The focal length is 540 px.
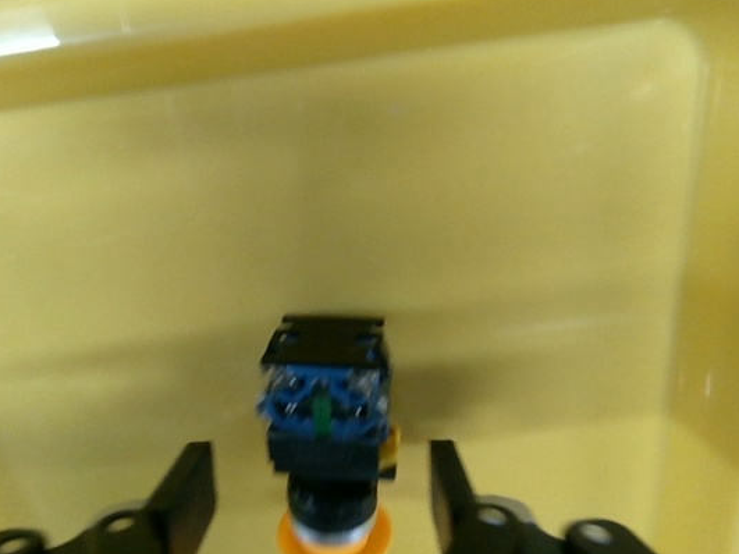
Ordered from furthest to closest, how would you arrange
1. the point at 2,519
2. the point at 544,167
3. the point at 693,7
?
the point at 2,519 → the point at 544,167 → the point at 693,7

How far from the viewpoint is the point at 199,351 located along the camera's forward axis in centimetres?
17.8

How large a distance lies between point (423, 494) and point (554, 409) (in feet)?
0.190

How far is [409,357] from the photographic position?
17.3 centimetres

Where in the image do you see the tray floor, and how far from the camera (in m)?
(117, 283), 0.169 m

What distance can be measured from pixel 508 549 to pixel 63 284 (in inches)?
5.95

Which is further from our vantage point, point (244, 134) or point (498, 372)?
point (498, 372)

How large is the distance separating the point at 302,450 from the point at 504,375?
67 millimetres

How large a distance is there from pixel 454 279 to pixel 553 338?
36 mm

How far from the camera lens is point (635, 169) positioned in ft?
0.467

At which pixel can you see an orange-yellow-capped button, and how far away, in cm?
[324,401], 14.8 cm

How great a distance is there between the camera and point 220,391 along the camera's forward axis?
184 mm

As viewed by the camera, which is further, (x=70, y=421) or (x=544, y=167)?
(x=70, y=421)

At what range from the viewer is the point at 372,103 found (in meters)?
0.141

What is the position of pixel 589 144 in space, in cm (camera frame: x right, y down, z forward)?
(5.7, -3.5, 14.1)

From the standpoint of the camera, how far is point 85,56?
0.127 meters

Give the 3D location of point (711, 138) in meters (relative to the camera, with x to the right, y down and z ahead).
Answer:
(0.085, -0.034, 0.134)

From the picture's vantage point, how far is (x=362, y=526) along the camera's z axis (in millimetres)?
167

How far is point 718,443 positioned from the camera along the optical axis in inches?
6.12
